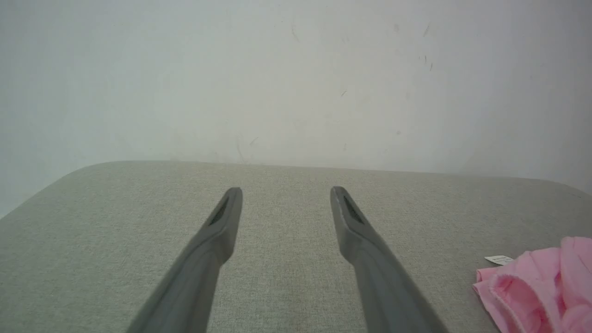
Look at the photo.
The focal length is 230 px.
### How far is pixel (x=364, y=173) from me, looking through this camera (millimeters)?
417 millimeters

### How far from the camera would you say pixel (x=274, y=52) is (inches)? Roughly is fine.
18 inches

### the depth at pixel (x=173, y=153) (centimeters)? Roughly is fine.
56 centimeters

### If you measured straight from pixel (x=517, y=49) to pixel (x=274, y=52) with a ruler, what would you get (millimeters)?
538 millimeters

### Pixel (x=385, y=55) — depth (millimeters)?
475 millimeters

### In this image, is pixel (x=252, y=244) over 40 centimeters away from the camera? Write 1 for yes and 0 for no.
0

